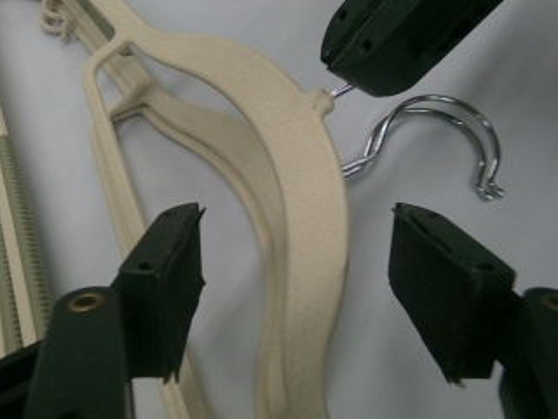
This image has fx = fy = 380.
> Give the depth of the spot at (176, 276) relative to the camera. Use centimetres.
Depth: 7.6 cm.
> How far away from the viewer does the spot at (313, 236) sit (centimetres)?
Depth: 9.7 cm.
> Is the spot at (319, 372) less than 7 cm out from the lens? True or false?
false
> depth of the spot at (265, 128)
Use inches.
The camera is 4.2 in from the spot at (265, 128).
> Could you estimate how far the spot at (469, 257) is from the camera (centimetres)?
That's 7.3 cm.
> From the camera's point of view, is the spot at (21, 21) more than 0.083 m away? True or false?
true
